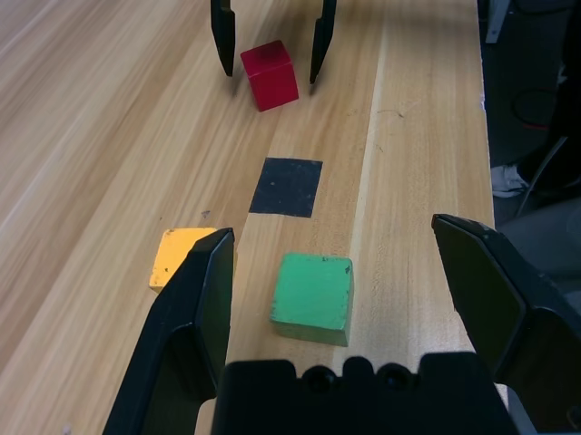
Prompt: How wide is the red block at 267,62 from the gripper's point of view?
Response: 3.9 cm

Prompt: Say how far the red block at 267,62 is from the green block at 313,294.
Response: 21.7 cm

Prompt: The yellow block at 178,240 or the green block at 313,294: which one is farther away from the camera?
Response: the yellow block

Prompt: Find the distance between the red block at 267,62 and the camera.
Response: 31.2 cm

